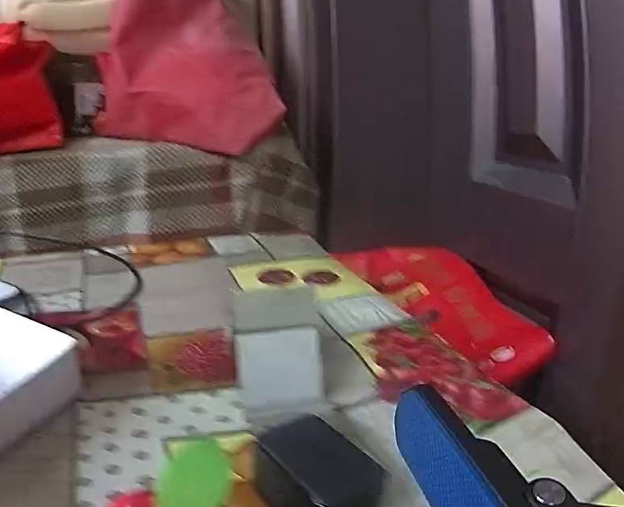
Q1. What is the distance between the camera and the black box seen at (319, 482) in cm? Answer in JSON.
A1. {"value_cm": 20.8}

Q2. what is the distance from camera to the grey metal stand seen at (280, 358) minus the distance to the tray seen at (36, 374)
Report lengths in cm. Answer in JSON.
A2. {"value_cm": 6.6}

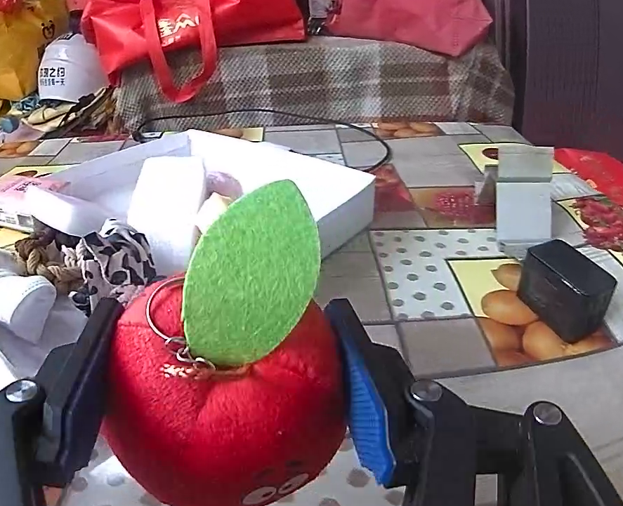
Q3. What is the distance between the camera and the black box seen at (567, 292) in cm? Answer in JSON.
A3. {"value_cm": 23.5}

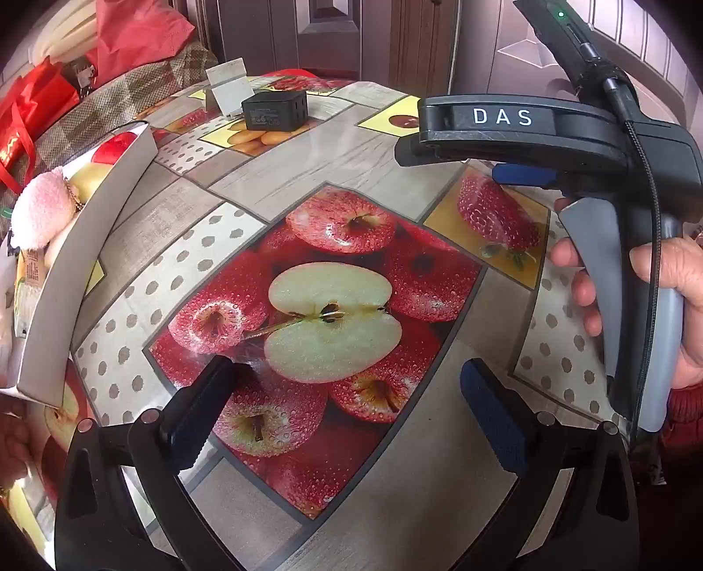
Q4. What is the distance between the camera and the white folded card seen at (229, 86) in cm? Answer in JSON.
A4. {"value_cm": 25.8}

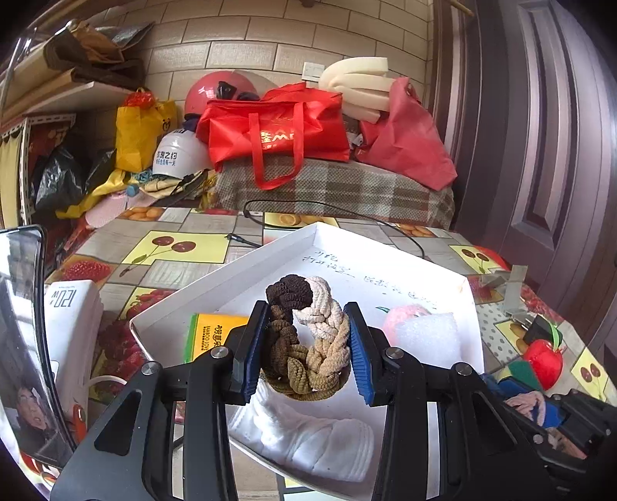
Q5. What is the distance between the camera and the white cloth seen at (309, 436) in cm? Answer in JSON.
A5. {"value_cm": 9.7}

